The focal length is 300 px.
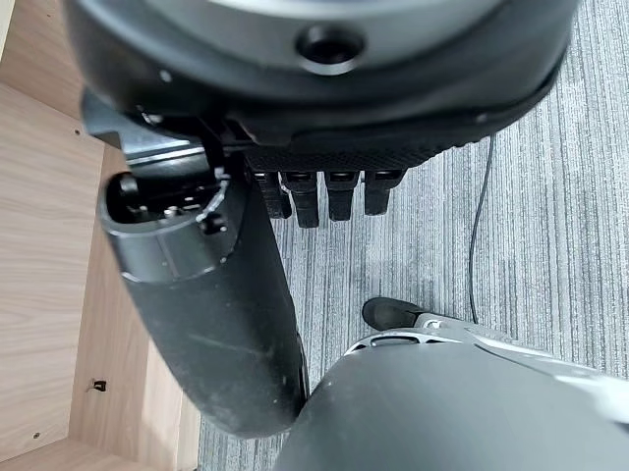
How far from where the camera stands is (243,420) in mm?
88

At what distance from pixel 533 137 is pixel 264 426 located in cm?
66.1

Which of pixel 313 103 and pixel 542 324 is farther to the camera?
pixel 542 324

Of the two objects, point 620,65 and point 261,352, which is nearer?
point 261,352

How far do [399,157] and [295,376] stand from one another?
0.224ft

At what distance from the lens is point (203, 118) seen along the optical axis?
0.170 feet

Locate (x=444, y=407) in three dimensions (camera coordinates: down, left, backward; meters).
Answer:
(0.044, -0.036, -0.081)

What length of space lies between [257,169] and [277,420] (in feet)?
0.252

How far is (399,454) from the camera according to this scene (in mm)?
75

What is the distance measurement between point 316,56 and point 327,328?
59.8 cm

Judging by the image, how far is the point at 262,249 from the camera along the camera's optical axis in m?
0.065

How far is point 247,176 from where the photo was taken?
0.214ft

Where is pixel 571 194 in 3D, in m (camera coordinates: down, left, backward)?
(-0.090, -0.443, -0.511)

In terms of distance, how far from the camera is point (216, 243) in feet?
0.177

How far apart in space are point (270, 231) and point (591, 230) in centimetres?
63.9

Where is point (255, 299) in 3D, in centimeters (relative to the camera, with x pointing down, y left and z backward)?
(1.1, 1.3, -6.4)

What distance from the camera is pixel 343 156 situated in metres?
0.074

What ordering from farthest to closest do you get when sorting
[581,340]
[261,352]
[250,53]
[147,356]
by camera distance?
[147,356] → [581,340] → [261,352] → [250,53]

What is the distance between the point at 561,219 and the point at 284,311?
2.028 feet

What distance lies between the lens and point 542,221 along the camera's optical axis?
520 mm

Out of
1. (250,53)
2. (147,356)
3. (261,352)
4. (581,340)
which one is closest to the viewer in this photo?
(250,53)

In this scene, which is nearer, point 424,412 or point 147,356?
point 424,412

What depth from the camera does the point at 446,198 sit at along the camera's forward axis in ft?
1.873
